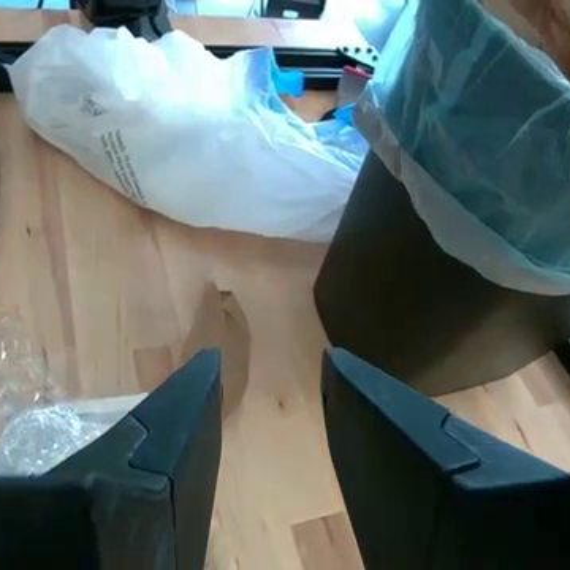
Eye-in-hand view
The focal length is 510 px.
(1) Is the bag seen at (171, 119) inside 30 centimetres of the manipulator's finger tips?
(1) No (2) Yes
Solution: 1
